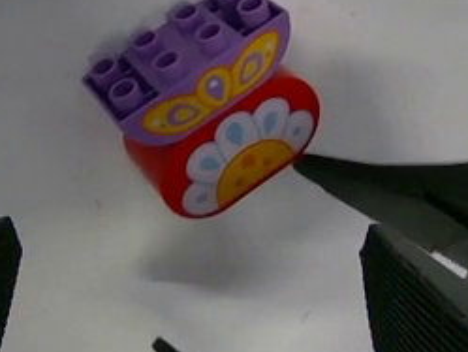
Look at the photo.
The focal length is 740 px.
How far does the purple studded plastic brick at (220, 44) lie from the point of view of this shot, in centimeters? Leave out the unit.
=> 22.6
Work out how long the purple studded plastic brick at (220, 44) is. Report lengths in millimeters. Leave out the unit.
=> 62
